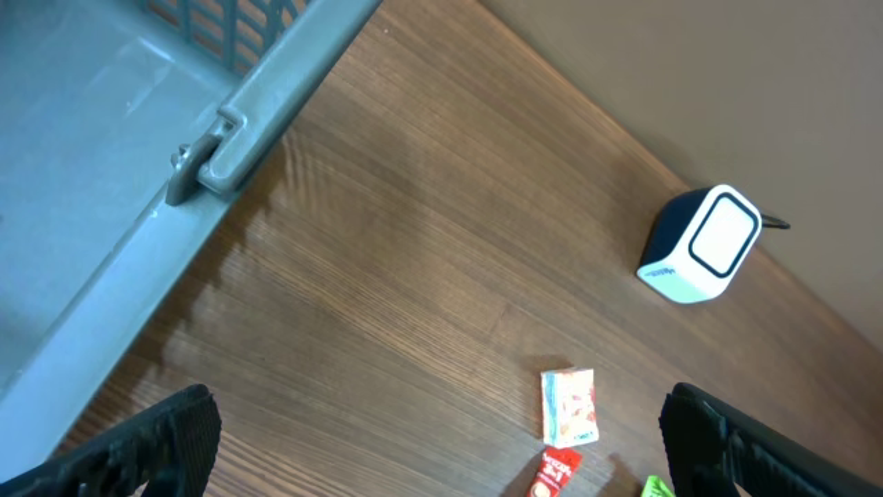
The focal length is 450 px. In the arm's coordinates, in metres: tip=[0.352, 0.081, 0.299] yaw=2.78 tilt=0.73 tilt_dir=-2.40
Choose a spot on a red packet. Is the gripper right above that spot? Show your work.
Red packet: pixel (559, 464)
Going straight down, the gripper lands at: (301, 348)
Offset right in the image ≈ 0.255 m
Offset up in the image ≈ -0.113 m
Image right, in the arm's axes = (cos(yaw), sin(yaw)) = (cos(2.78), sin(2.78)) = (-0.935, 0.354)
Image up, in the arm's axes = (-sin(yaw), cos(yaw)) = (-0.354, -0.935)
Move = offset right · image right + offset up · image up = 0.255 · (-0.935, 0.354) + (-0.113) · (-0.354, -0.935) = (-0.198, 0.196) m
Target = tip + move = (0.352, 0.081) + (-0.198, 0.196) = (0.154, 0.277) m
Distance to move = √((-0.198)² + 0.196²) = 0.279 m
Lined up (within 0.02 m)? 0.279 ≥ 0.02, so no
